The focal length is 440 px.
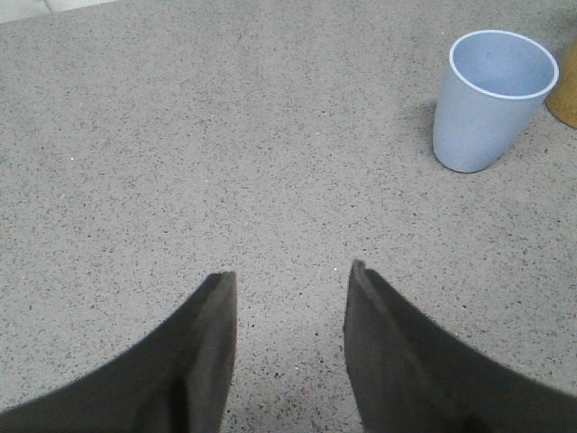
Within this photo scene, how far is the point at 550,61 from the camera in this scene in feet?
1.097

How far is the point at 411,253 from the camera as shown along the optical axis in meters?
0.364

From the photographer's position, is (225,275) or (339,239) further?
(339,239)

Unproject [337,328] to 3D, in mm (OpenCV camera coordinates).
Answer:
(36, 99, 332)

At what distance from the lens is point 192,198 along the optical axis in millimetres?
401

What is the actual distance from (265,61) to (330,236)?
0.776 feet

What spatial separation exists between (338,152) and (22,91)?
351 mm

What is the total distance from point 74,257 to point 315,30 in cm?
36.6

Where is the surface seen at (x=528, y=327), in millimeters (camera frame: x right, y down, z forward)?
(176, 96, 328)

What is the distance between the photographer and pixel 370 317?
98mm

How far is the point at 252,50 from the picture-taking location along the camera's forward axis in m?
0.517

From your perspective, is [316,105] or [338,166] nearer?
[338,166]

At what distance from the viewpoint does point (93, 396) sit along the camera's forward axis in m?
0.064

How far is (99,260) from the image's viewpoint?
37.0 centimetres

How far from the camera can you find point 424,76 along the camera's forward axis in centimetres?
48.3

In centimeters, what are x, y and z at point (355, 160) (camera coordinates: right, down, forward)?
(6.3, -3.5, 42.1)

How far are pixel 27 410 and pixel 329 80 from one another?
1.502ft

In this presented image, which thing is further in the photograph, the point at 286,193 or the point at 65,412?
the point at 286,193

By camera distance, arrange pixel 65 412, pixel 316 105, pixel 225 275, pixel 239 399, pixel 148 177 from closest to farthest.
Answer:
pixel 65 412 < pixel 225 275 < pixel 239 399 < pixel 148 177 < pixel 316 105

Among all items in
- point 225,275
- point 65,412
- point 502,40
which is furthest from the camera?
point 502,40

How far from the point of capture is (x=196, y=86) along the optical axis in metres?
0.485

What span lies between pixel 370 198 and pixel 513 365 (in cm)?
16.6

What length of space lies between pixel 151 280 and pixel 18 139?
0.730 ft
